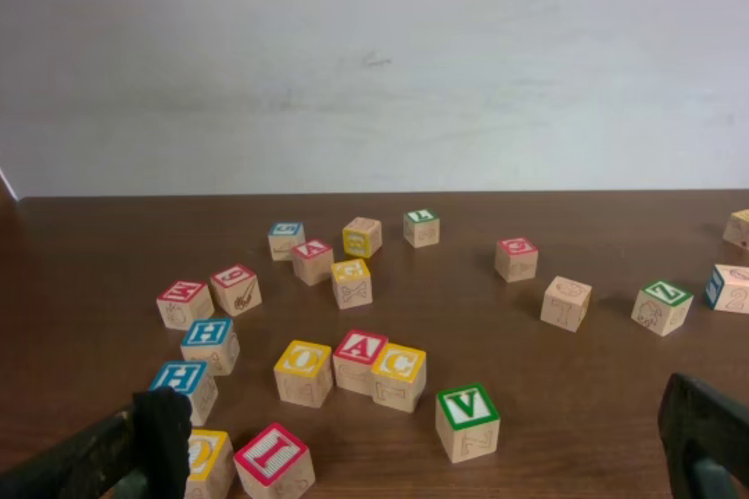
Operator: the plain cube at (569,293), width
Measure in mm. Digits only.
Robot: 34
